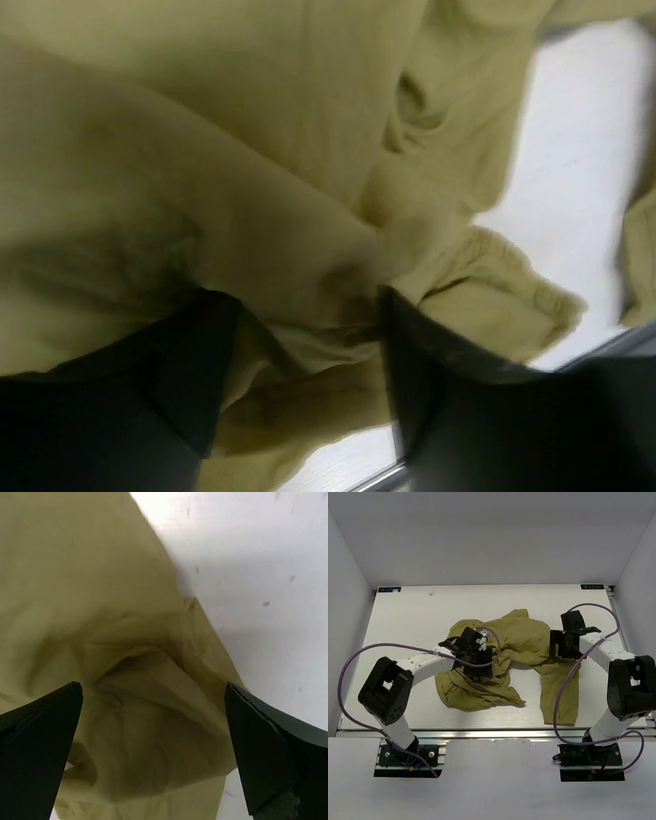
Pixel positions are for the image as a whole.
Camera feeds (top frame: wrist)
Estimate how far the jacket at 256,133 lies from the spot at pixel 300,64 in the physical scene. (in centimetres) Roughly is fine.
About 3 cm.

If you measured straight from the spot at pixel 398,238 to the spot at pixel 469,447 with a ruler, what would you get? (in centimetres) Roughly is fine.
About 11 cm.

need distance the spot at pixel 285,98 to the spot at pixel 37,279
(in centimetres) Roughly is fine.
About 10 cm.

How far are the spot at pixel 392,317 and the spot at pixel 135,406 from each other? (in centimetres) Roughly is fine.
About 7 cm.

